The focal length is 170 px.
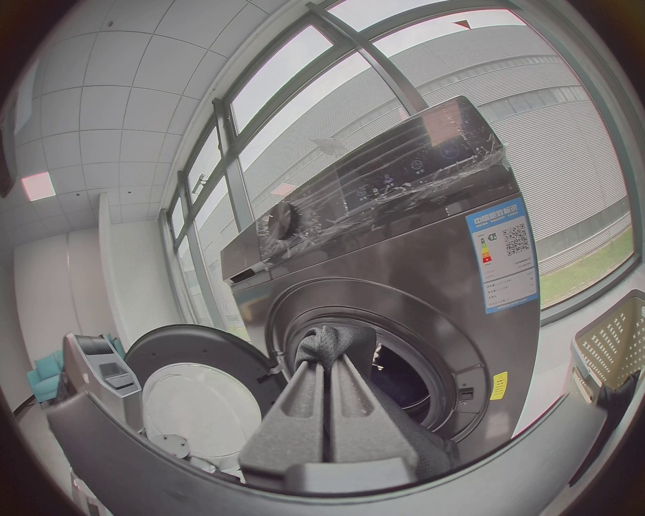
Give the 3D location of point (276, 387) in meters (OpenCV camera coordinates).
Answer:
(-0.110, 0.311, 0.346)

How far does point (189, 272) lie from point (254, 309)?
3249 mm

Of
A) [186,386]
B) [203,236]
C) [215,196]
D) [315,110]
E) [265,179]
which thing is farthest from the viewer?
[203,236]

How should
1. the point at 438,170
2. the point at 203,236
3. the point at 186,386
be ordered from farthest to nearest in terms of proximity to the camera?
1. the point at 203,236
2. the point at 186,386
3. the point at 438,170

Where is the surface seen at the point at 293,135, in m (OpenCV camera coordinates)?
(-0.228, -0.928, 1.157)

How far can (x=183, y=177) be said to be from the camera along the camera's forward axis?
234.1 cm

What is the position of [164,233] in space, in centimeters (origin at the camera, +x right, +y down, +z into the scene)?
(-344.3, -50.5, 295.8)

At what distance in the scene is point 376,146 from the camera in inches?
7.10

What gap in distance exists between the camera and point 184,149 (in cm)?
194.5

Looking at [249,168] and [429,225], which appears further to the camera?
[249,168]

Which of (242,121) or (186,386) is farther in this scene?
(242,121)

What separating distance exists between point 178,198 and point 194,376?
3.63 m

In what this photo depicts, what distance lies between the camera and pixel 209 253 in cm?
212.0

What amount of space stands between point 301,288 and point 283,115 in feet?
5.05

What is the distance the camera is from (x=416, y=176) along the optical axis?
0.16 m

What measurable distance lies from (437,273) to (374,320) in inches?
4.28

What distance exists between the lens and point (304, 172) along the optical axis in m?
1.15

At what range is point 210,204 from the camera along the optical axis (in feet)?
6.33

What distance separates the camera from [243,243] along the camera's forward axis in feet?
1.16

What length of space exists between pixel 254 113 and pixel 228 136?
1.375ft

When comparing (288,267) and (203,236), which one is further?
(203,236)

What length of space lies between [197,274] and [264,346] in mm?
2695

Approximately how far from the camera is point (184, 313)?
2.90 m
